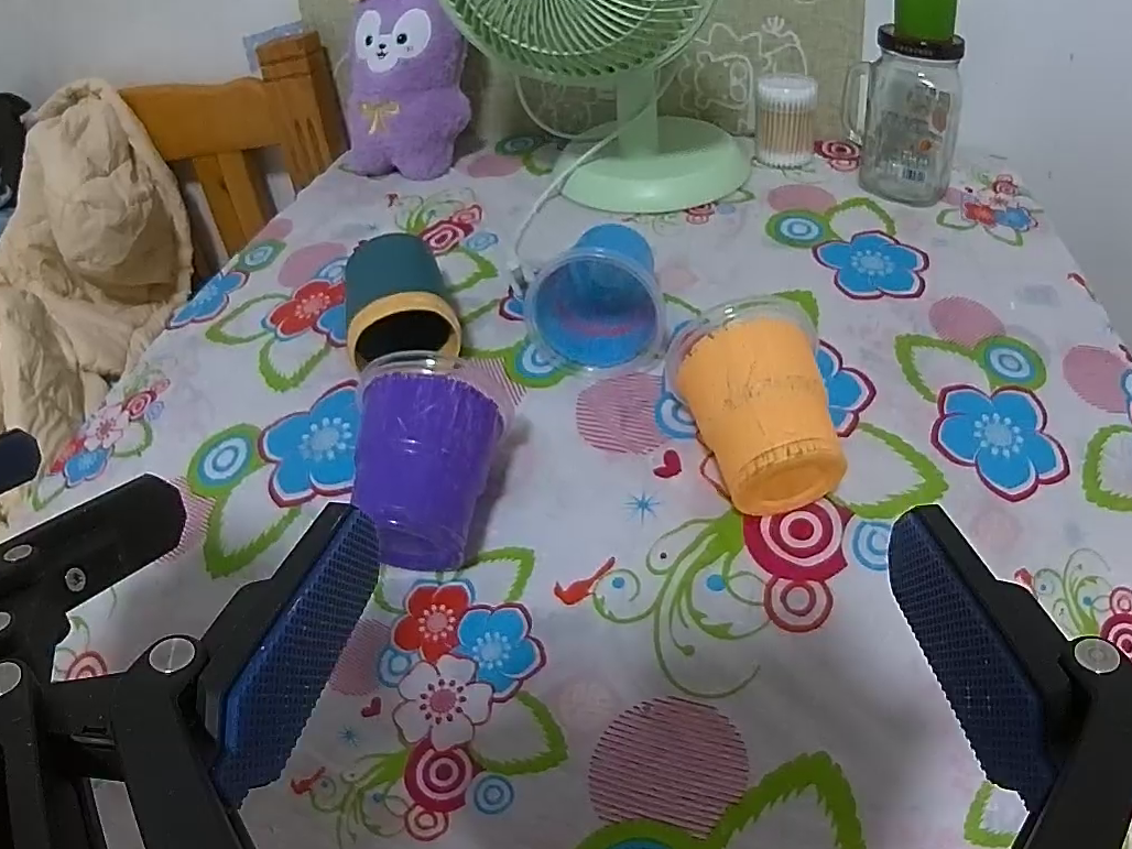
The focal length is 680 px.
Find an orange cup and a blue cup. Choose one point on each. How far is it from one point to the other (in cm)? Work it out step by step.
Orange cup: at (762, 415), depth ≈ 27.9 cm
Blue cup: at (597, 300), depth ≈ 39.6 cm
Offset across the image ≈ 9.1 cm
Depth offset = 39.6 − 27.9 = 11.7 cm
Straight-line distance = √(offset across the image² + depth offset²) = √(9.1² + 11.7²) = 14.8 cm
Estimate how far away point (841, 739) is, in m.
0.212
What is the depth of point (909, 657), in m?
0.234
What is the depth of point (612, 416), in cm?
36.0
